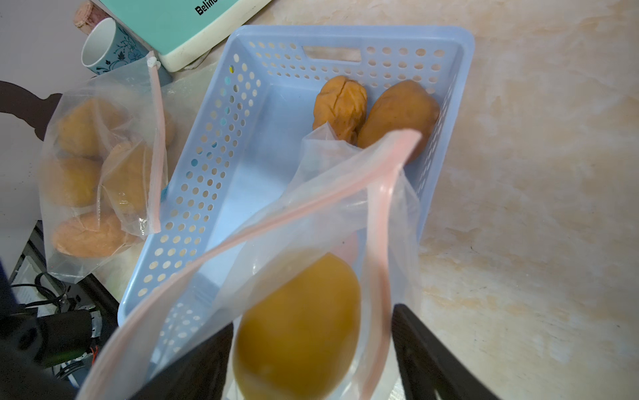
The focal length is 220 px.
how do i move the hand so it points straight at the yellow potato at (297, 329), left/right and up/down
Use inches.
Answer: left 0.3, then down 0.0
how do i move the hand so it points straight at the pale blue perforated basket at (345, 34), left/right and up/down
Use inches.
Answer: right 1.2, then up 4.7
Advance the TCP 20 inches along its approach direction: would it remain short of the pale blue perforated basket at (345, 34)?
Answer: No.
